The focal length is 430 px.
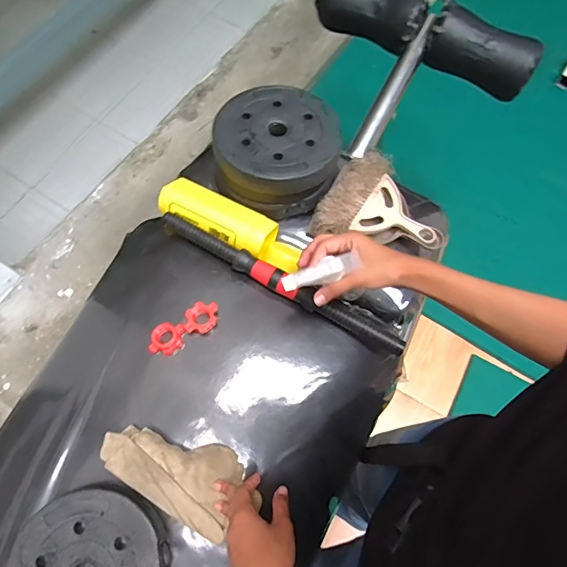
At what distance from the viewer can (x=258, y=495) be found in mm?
527

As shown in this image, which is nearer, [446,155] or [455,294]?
[455,294]

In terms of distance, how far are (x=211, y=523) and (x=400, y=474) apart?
0.226 m

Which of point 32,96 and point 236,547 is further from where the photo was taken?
point 32,96

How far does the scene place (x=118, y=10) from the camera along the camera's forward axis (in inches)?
76.24

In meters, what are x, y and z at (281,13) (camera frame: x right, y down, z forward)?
(-0.006, -1.041, 1.653)

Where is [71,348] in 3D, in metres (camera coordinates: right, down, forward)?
(-0.300, 0.092, 0.608)

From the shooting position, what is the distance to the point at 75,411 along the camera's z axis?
0.590 meters

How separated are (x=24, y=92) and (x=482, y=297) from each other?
195.9 centimetres

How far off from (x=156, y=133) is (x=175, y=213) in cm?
94.7

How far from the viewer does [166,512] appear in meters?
0.508

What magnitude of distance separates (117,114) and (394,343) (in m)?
1.910

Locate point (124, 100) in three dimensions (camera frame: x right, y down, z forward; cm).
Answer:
(-74.5, -85.7, 201.4)

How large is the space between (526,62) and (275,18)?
1.090 m

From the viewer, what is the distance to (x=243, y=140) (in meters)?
0.620

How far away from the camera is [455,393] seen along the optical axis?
4.068 ft

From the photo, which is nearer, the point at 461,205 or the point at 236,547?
the point at 236,547

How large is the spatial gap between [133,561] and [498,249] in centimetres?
157.0

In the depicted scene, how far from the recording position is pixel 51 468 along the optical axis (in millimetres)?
564

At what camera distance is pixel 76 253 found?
128.6 cm

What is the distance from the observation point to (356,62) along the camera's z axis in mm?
1583

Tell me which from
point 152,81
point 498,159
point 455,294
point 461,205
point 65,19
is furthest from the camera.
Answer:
point 152,81

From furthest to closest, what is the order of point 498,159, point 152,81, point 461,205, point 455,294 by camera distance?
point 152,81 > point 461,205 > point 498,159 > point 455,294
